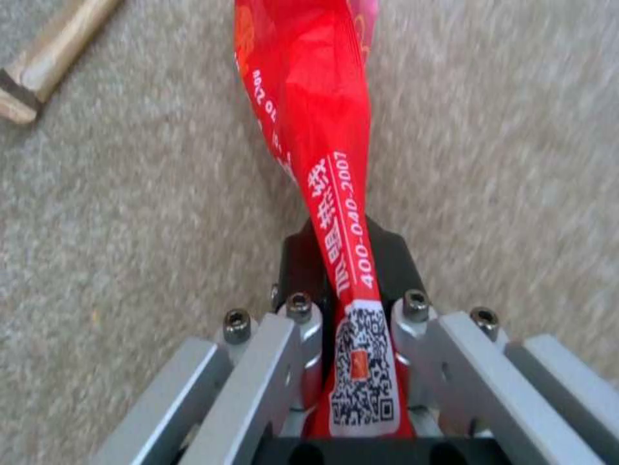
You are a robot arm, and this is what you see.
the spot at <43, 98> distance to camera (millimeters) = 178
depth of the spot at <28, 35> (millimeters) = 200
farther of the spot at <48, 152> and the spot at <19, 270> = spot at <48, 152>
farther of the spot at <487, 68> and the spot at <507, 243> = spot at <487, 68>
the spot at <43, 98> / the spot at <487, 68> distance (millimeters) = 256
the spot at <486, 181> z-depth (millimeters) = 150
